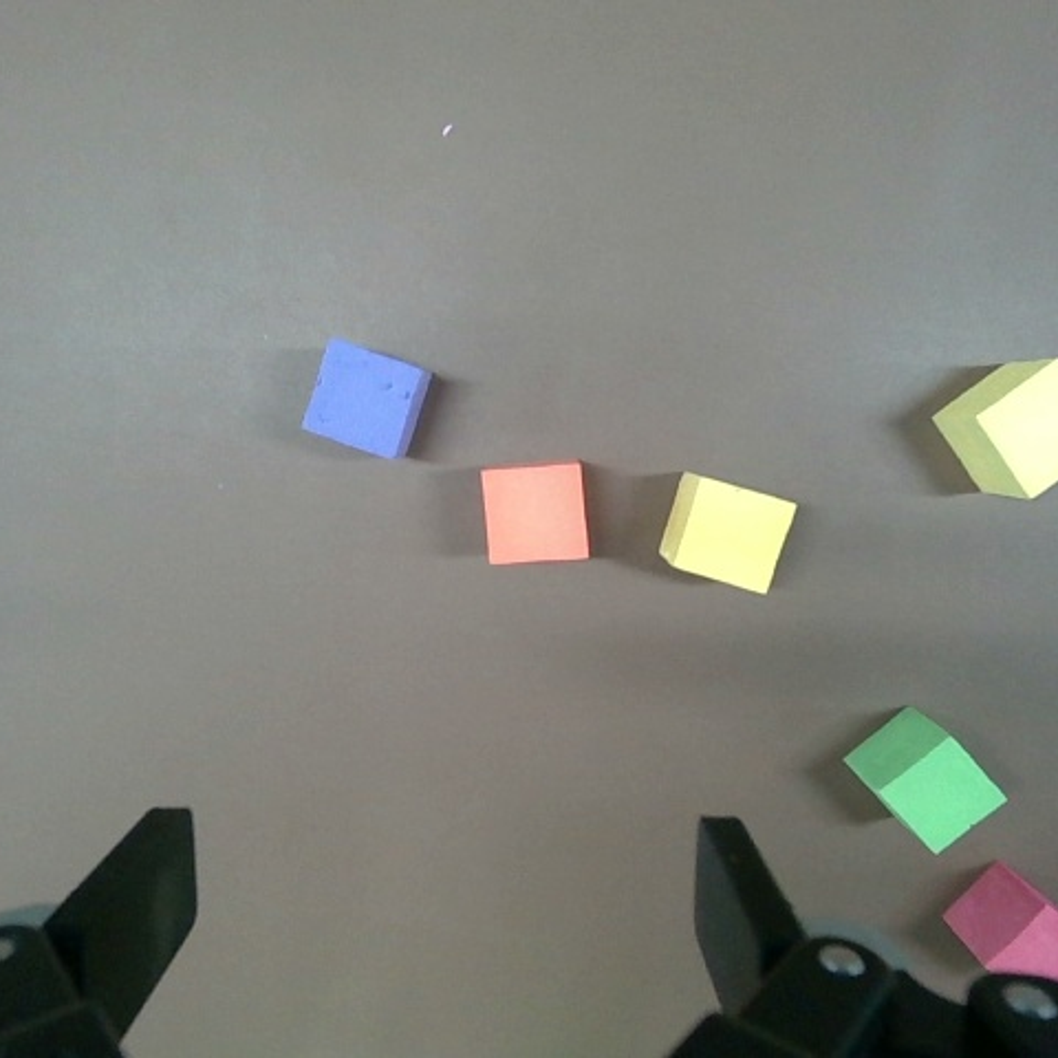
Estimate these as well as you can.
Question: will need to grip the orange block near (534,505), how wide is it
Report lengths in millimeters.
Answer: 61

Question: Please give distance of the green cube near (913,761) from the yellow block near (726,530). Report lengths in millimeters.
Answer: 198

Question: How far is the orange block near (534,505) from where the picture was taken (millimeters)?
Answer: 530

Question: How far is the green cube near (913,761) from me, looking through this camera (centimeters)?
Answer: 55.0

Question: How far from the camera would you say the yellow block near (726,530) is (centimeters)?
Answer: 52.8

